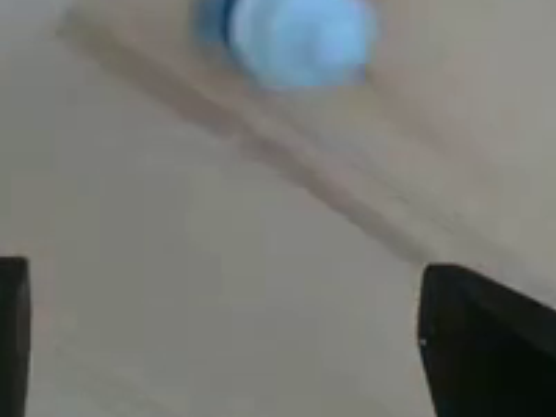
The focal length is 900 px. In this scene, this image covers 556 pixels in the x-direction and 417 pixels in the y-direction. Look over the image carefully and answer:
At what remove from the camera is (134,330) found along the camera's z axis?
0.539 feet

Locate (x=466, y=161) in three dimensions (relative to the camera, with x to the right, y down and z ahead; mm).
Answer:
(34, -9, 172)

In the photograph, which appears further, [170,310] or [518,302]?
[170,310]

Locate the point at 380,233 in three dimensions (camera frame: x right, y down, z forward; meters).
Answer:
(0.018, 0.004, 0.171)

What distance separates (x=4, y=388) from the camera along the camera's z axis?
0.091 m

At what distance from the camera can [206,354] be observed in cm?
16.9

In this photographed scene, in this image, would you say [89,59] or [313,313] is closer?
[89,59]

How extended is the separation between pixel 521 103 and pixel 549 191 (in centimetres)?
1.8

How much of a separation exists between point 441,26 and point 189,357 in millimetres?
75

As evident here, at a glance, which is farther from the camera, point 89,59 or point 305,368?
point 305,368

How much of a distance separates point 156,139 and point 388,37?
0.044m

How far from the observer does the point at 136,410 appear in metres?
0.169

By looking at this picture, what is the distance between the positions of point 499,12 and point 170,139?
0.205ft

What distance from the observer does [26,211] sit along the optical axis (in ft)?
0.501

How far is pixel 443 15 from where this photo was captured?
163 mm

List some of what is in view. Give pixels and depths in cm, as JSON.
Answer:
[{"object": "small blue-capped bottle", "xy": [297, 26], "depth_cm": 14.5}]

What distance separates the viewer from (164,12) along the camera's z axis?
0.149m

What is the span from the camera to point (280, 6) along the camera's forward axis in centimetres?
14.5
